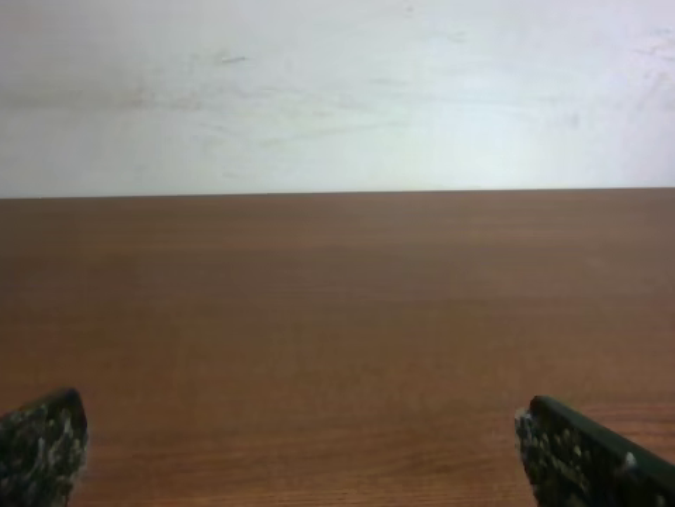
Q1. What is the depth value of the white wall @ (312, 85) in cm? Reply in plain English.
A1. 56.1 centimeters from the camera.

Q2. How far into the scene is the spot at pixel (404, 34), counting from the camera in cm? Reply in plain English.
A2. About 54.5 centimeters.

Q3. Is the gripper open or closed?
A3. The gripper is open.

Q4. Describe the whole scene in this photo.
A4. A brown wood-grain surface fills most of the view, with a pale, slightly scuffed wall-like area behind it. Two dark, speckled gripper fingers poke in from the lower left and lower right corners. Nothing is resting on the visible part of the surface.

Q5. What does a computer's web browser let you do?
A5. View and use websites.

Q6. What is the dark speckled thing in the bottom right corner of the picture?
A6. It looks like one of the gripper's fingers.

